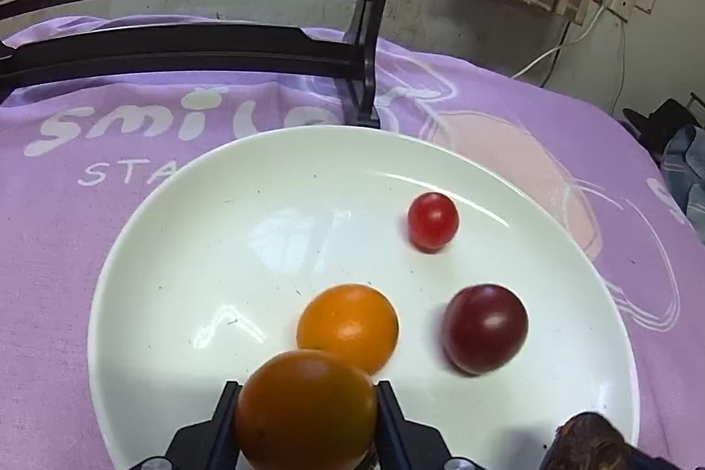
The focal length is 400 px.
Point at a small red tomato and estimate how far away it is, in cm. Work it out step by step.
Pixel: (432, 221)
Edges: (432, 191), (432, 253)
Size in the image = 253 - 191 = 62 px
Real size ≈ 3.3 cm
Distance = focal length * real size / size in the image = 400 * 3.3 / 62 = 21.3 cm
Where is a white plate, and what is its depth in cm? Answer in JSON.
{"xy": [181, 231], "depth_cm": 18.2}
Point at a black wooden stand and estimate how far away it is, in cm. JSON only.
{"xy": [156, 42], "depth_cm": 25.4}
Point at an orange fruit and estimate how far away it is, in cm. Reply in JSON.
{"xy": [306, 420], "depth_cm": 9.2}
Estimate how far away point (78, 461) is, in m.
0.132
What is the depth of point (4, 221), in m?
0.190
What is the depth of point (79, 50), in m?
0.245
